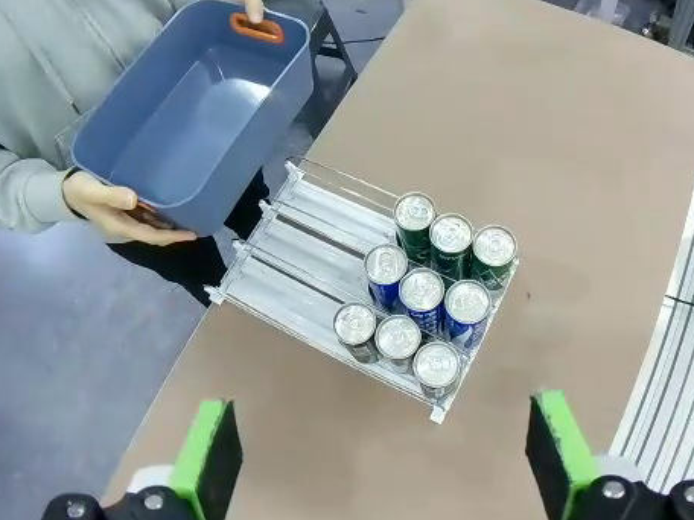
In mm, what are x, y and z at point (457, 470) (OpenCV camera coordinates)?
(138, 273, 662)

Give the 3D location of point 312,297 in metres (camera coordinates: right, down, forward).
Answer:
(-0.049, 0.053, 0.775)

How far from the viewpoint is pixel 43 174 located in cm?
57.2

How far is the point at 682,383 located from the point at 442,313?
468mm

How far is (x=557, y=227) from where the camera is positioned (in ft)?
2.487

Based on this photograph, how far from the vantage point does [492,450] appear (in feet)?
2.172

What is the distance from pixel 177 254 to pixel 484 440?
0.624 m

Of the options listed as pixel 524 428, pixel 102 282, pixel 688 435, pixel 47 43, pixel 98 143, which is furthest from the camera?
pixel 102 282

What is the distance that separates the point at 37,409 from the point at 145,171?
1.567 m

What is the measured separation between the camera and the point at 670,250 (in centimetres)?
71.2

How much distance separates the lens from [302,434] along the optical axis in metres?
0.714

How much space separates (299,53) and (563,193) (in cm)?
44.4

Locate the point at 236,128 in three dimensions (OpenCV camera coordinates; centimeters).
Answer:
(-14.0, -16.4, 66.7)

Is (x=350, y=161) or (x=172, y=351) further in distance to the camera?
(x=172, y=351)

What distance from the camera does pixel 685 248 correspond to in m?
0.844

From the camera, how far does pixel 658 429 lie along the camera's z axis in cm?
74.3

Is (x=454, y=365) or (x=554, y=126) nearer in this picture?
(x=454, y=365)

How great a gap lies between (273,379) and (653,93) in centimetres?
78.0

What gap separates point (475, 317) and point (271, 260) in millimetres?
339

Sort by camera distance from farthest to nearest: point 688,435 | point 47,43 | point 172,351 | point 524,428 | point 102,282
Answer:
point 102,282
point 172,351
point 688,435
point 524,428
point 47,43

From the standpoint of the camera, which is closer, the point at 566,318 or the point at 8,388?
the point at 566,318

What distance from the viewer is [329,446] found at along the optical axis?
2.304 ft

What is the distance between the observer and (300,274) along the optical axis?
2.596 feet
